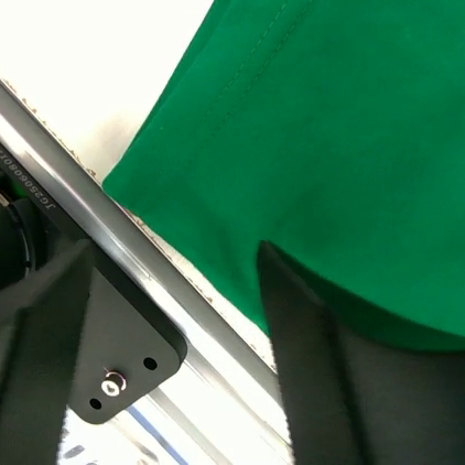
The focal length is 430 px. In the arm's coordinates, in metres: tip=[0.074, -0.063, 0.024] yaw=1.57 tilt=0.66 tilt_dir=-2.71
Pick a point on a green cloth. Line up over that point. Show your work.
Green cloth: at (341, 118)
Where the gripper would land: (183, 241)
Error right in the picture ~ 0.051 m
Error up in the picture ~ 0.047 m
Picture right, in the arm's axes = (cos(yaw), sin(yaw)) = (cos(1.57), sin(1.57)) = (0.001, 1.000)
Picture up, in the arm's axes = (-sin(yaw), cos(yaw)) = (-1.000, 0.001)
Move = error right * picture right + error up * picture up = 0.051 * (0.001, 1.000) + 0.047 * (-1.000, 0.001) = (-0.047, 0.051) m
New position = tip + move = (0.074, -0.063) + (-0.047, 0.051) = (0.027, -0.012) m
Length of the move = sqrt((-0.047)**2 + 0.051**2) = 0.069 m
Lined up to begin with (within 0.02 m)? 0.069 >= 0.02, so no
